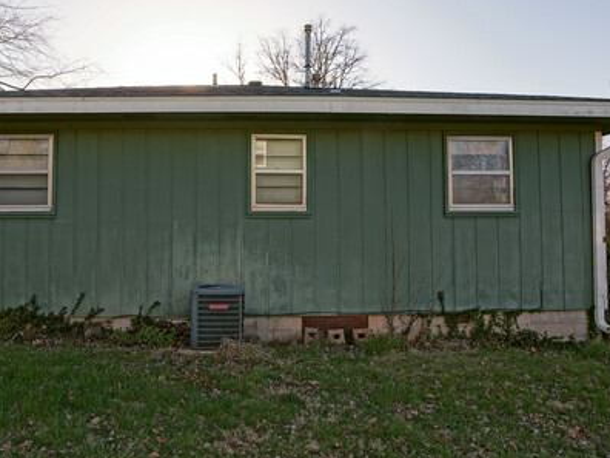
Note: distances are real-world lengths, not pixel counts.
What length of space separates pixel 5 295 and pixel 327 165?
166 inches

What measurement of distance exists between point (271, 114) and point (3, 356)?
3.80m

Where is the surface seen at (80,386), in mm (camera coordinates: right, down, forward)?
(-1890, 1318, 3756)

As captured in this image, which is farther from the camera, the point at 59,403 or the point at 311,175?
the point at 311,175

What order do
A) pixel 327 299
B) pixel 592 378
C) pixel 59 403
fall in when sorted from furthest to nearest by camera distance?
pixel 327 299, pixel 592 378, pixel 59 403

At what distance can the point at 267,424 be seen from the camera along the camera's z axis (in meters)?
3.47

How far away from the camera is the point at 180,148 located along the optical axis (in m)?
5.52

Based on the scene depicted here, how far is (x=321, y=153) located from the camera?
5.79 m

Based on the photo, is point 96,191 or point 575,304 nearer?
point 96,191

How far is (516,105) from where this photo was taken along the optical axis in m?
5.66

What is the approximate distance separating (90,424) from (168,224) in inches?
107

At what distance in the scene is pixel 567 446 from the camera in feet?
11.6

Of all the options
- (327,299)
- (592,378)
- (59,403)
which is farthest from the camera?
(327,299)

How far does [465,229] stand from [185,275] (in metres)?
3.57

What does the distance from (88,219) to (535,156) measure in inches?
225

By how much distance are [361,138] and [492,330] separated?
291cm

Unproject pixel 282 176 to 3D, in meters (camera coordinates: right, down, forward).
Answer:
(-0.30, -0.66, 5.74)

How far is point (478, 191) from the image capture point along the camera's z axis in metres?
6.19

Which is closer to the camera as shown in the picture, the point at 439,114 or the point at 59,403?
the point at 59,403

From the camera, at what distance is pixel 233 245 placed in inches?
221

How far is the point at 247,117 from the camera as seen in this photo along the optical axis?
5.51 m

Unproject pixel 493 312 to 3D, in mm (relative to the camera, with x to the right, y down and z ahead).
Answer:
(2328, 1025, 6161)

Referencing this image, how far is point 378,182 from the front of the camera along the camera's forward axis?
5902mm
